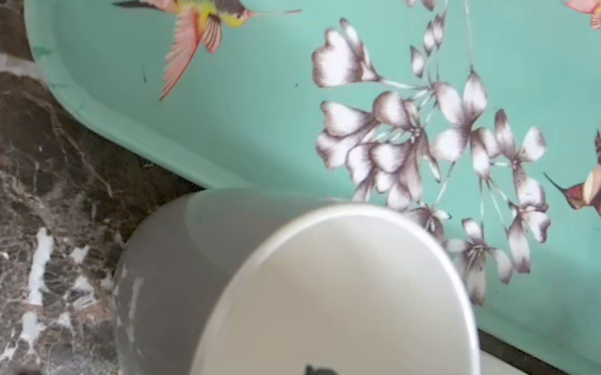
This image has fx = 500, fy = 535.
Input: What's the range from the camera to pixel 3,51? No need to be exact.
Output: 0.16 metres.
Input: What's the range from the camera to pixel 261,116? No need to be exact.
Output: 0.22 metres.
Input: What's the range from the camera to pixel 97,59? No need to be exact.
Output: 0.17 metres.
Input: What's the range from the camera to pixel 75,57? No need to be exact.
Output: 0.17 metres.
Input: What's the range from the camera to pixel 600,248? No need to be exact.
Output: 0.36 metres.
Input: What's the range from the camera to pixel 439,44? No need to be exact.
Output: 0.27 metres.
